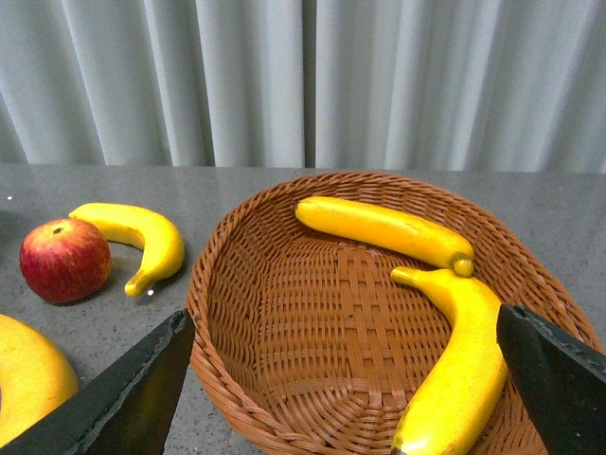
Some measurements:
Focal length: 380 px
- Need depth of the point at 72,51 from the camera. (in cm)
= 59.0
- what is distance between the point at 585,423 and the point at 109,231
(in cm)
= 44.0
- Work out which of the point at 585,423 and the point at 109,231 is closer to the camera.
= point at 585,423
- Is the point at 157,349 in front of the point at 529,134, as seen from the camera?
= yes
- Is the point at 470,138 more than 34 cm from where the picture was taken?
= yes
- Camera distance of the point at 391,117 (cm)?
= 60.0
